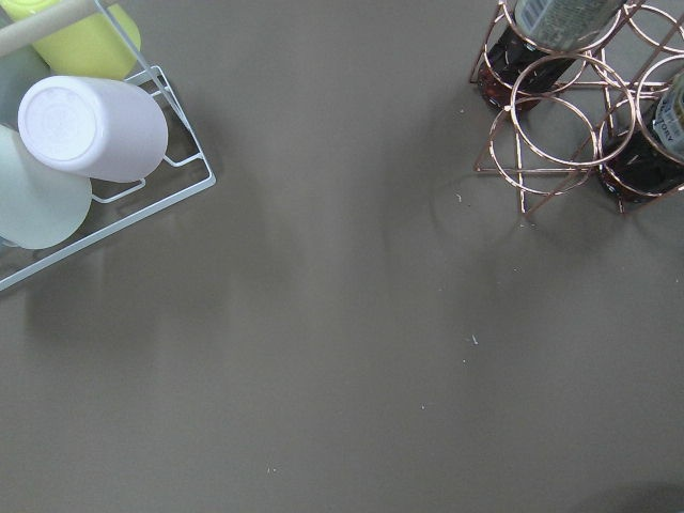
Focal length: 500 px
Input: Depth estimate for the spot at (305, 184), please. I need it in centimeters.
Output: 46.0
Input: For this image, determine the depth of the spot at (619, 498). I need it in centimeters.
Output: 39.4
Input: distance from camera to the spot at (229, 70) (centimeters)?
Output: 48.8
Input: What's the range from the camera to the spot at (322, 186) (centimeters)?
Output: 45.9
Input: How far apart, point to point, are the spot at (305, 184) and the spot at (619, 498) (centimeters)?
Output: 37.0
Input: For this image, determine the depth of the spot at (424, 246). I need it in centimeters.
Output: 44.4
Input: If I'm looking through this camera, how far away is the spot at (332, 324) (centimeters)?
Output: 43.2
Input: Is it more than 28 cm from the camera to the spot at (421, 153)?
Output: yes
